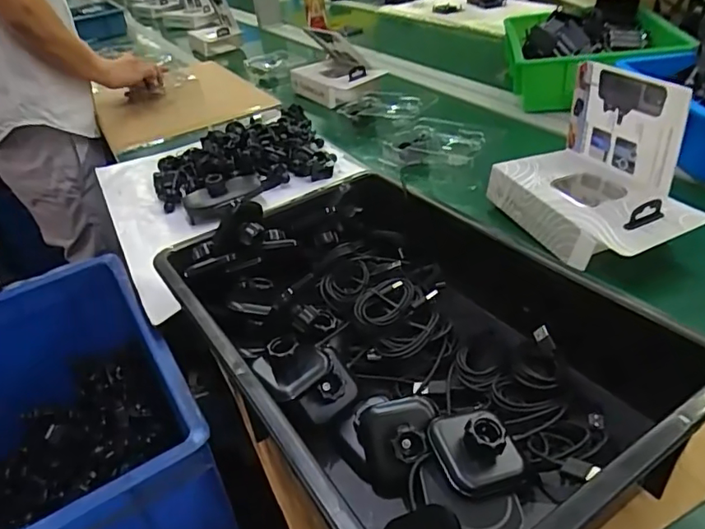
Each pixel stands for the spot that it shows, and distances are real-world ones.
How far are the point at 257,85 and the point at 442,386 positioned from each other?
45.68 inches

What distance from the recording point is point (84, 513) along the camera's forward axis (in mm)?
444

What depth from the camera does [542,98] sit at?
958 millimetres

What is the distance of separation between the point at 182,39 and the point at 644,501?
6.758ft

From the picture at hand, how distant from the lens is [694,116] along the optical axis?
642 millimetres

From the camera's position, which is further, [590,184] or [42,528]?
[590,184]

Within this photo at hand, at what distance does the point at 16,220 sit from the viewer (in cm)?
172.0

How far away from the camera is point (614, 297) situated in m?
0.406

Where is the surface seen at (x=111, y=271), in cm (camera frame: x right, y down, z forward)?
(-35.0, 1.1, 76.6)

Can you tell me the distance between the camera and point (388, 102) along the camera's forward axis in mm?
1019

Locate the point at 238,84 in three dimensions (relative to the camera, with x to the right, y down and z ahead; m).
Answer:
(-0.296, -0.466, 1.374)

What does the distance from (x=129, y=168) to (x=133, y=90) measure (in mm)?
449

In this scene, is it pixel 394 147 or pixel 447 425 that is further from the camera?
pixel 394 147

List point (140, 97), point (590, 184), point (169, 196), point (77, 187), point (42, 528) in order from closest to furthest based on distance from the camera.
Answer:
point (42, 528), point (590, 184), point (169, 196), point (77, 187), point (140, 97)

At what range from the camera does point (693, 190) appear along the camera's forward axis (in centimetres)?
70.1

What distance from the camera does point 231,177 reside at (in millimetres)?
786

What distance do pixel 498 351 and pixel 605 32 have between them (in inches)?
34.11

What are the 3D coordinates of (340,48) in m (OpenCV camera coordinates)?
(-0.027, -0.491, 1.211)

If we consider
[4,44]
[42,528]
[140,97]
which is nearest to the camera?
[42,528]

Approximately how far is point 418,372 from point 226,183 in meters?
0.450

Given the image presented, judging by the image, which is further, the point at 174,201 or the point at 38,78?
the point at 38,78

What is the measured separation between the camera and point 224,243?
0.500 m

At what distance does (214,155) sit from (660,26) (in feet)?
2.970
